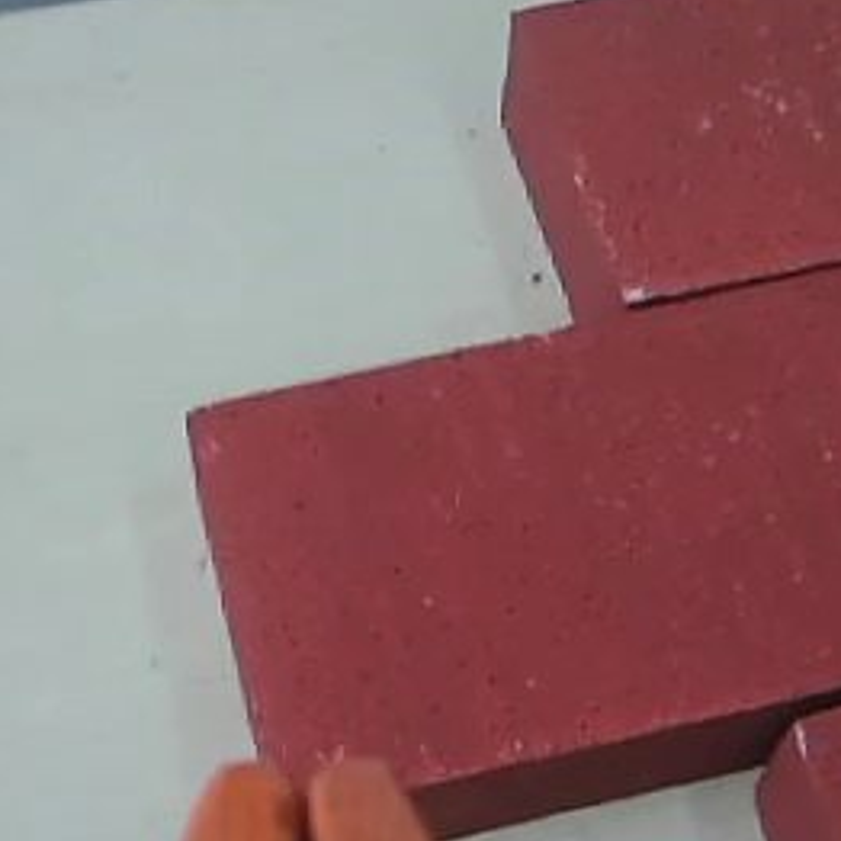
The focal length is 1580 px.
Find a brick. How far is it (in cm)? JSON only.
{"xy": [553, 572], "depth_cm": 40.7}
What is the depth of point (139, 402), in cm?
49.8
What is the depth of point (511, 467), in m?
0.423
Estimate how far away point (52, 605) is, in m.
0.463
